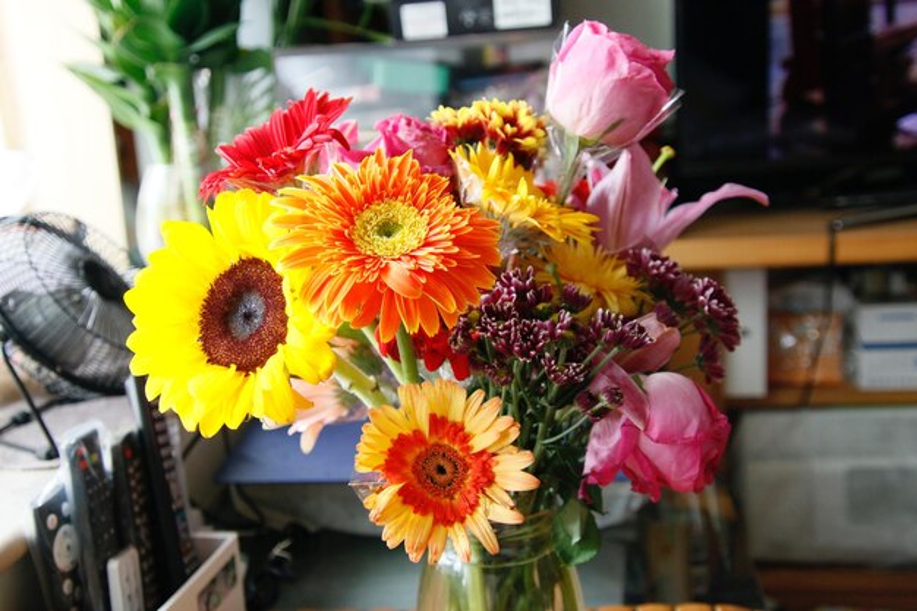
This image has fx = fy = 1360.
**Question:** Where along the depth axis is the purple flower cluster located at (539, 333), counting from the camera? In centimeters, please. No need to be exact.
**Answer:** 68

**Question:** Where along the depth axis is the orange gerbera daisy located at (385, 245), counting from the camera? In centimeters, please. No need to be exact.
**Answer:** 65

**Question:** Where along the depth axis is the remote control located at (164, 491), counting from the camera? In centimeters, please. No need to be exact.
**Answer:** 95

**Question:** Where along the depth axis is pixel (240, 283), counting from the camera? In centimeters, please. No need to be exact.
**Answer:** 71

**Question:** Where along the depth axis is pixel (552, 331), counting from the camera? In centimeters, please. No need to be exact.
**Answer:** 69

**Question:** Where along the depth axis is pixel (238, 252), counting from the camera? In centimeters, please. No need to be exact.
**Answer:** 70

